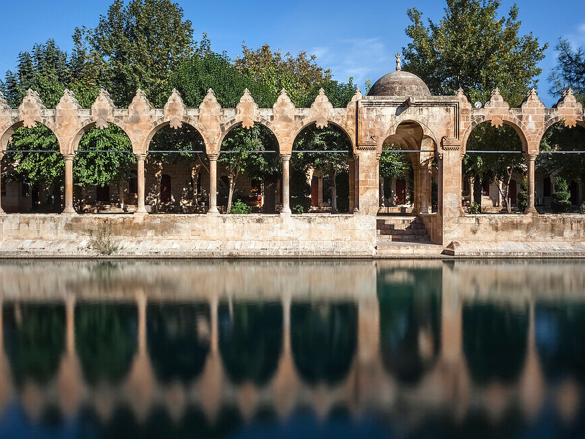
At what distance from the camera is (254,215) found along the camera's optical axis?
49.1 ft

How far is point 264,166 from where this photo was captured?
20074 mm

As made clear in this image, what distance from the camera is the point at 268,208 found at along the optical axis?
91.8 ft

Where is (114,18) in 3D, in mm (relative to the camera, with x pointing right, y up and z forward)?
(-9265, 10483, 25919)

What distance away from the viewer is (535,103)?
15336 mm

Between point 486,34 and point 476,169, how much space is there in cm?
598

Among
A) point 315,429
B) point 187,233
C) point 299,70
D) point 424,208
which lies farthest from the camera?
point 299,70

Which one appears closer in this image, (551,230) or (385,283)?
(385,283)

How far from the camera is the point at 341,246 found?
1431 cm

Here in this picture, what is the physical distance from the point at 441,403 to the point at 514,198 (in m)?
34.8

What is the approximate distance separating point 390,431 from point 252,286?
19.6 ft

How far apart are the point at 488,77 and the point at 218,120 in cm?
1330

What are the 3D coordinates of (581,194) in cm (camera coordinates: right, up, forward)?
(1917, 169, 3383)

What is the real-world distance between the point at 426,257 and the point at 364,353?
8.65 metres

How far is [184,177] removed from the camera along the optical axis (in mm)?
28615

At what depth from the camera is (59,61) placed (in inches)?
1047

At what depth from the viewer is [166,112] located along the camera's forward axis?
49.1ft

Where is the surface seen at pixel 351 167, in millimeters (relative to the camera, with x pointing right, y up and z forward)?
(2092, 1861, 17908)

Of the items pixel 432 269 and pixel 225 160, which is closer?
pixel 432 269

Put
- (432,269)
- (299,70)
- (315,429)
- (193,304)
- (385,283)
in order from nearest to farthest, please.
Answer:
(315,429) → (193,304) → (385,283) → (432,269) → (299,70)

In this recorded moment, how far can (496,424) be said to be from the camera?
13.8 feet

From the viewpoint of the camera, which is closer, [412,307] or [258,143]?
[412,307]

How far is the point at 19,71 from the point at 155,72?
24.6ft
